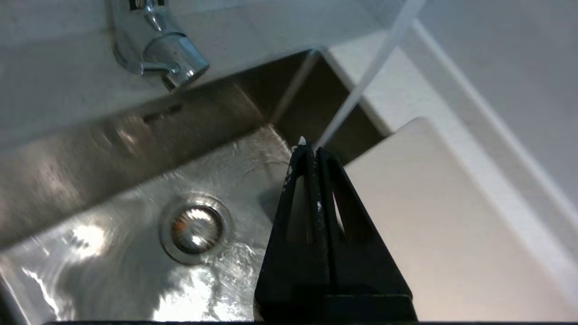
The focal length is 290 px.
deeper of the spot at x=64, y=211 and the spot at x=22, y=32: spot at x=64, y=211
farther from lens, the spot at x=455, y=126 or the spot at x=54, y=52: spot at x=455, y=126
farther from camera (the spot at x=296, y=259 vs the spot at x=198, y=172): spot at x=198, y=172
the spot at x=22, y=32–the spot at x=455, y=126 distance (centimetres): 60
